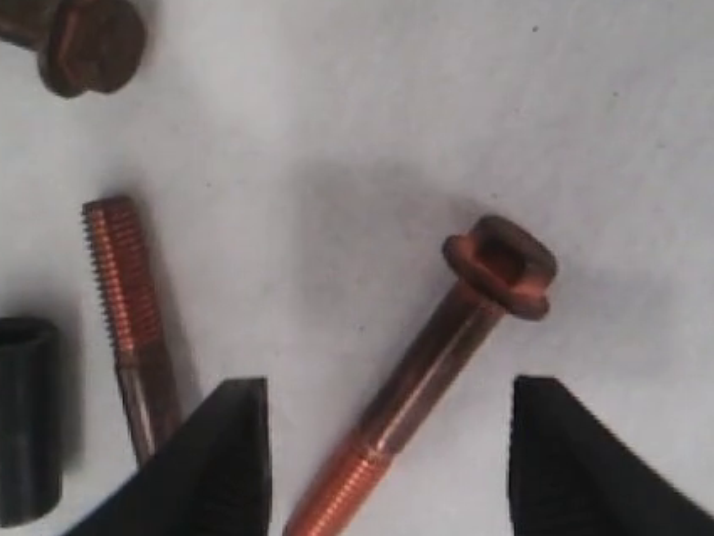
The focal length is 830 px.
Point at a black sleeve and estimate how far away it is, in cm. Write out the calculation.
Position in the image: (10, 424)
Edges: (3, 318), (14, 526)
Apparent size = √((14 - 3)² + (526 - 318)²) = 208 px
True size ≈ 3.7 cm
Distance from the camera = focal length × true size / apparent size = 830 × 3.7 / 208 = 14.8 cm
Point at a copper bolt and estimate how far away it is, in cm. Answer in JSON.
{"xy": [429, 363], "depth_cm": 14.1}
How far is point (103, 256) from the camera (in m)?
0.14
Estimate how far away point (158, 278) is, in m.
0.15
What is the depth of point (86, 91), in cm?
13.4
